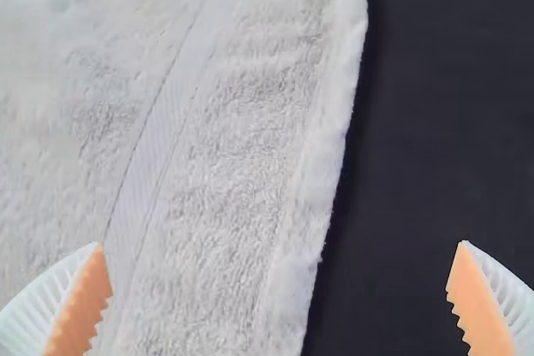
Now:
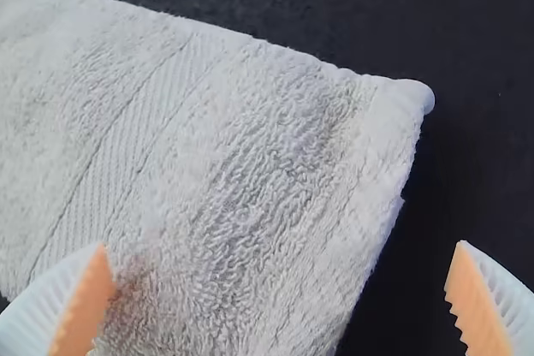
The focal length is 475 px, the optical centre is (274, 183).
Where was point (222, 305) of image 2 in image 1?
out of view
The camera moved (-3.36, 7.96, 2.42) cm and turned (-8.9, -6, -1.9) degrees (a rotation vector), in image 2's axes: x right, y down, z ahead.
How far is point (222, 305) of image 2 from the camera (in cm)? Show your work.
In image 1: out of view, so can't triangulate
Depth ≈ 12.6 cm
